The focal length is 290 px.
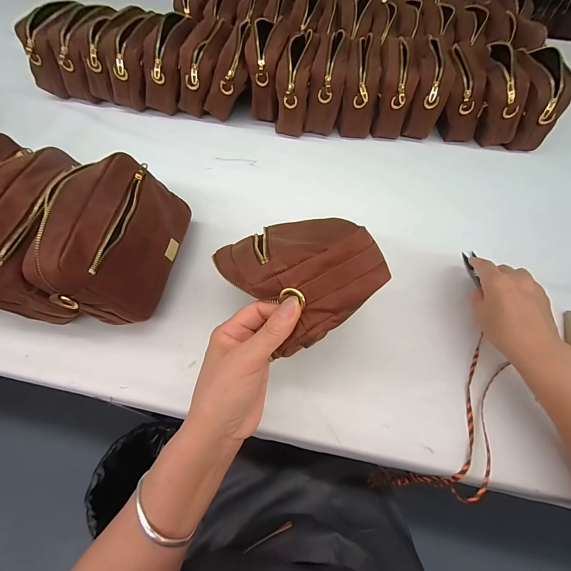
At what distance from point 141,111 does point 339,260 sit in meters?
0.63

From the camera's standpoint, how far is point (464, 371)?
1.094 feet

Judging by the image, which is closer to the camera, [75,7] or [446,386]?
[446,386]

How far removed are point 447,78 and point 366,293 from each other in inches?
19.87

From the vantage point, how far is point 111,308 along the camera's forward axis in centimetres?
29.9

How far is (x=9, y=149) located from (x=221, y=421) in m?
0.42

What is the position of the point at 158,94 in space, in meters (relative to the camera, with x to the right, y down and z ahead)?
(-0.249, -0.374, 0.558)

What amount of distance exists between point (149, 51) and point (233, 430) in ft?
2.11

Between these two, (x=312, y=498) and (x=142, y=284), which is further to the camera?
(x=312, y=498)

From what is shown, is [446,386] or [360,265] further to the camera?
[446,386]

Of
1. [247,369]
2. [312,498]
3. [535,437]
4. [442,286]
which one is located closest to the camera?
[247,369]

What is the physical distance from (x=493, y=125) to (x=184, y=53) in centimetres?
58.6

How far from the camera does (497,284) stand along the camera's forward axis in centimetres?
31.8

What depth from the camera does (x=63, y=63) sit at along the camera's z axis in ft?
1.79

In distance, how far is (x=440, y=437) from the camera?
11.67 inches

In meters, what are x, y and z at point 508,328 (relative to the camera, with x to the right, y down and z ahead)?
(0.233, 0.045, 0.298)

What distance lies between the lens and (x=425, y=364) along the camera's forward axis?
13.37 inches

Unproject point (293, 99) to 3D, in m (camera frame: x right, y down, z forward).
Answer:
(0.015, -0.331, 0.509)

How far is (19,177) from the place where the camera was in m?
0.30

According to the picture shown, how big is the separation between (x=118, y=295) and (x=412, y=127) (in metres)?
0.59

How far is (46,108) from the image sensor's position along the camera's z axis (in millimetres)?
609

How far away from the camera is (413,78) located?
0.50m

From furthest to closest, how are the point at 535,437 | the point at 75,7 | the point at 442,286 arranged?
the point at 75,7
the point at 442,286
the point at 535,437
